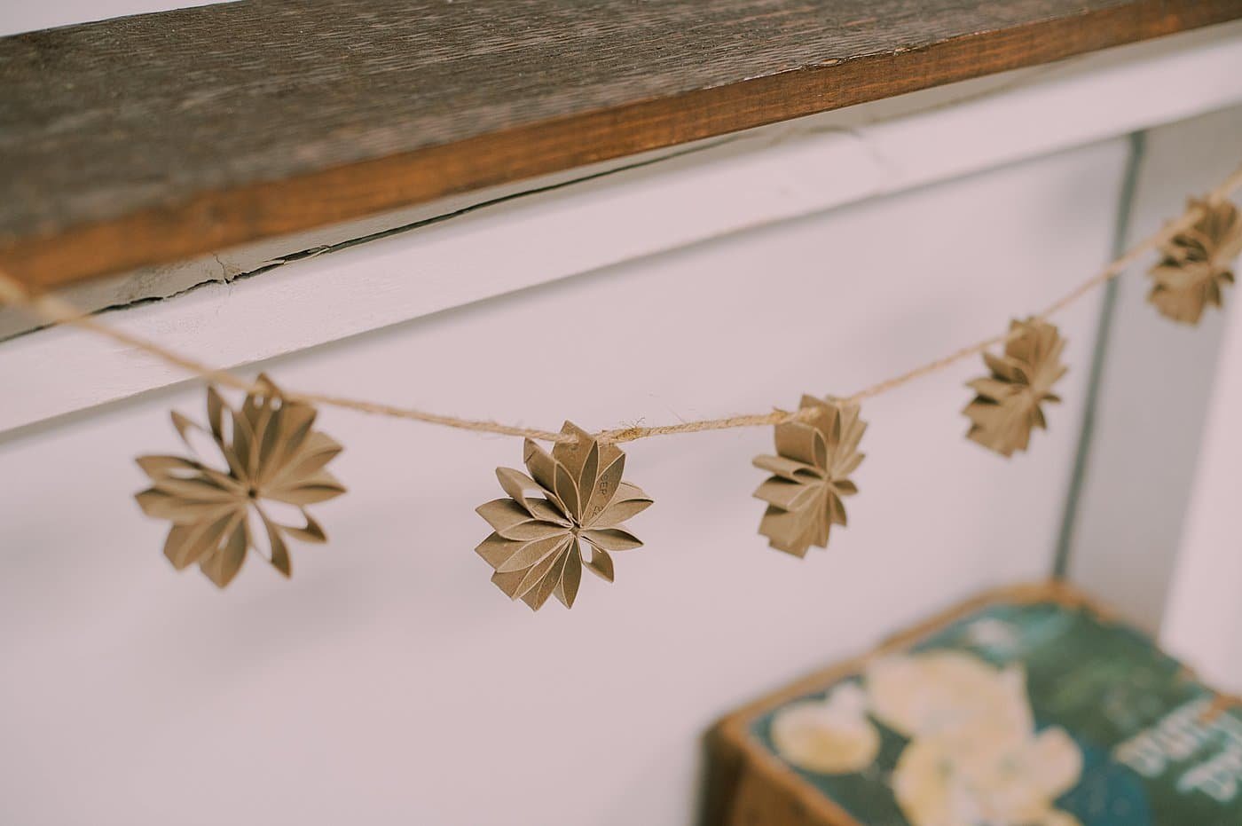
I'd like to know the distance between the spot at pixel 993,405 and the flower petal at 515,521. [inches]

10.7 inches

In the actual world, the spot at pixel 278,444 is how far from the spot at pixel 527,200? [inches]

7.5 inches

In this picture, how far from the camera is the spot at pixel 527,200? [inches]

29.2 inches

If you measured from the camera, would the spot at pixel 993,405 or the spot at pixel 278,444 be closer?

The spot at pixel 278,444

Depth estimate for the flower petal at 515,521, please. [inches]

26.0 inches

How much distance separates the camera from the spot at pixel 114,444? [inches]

29.0 inches

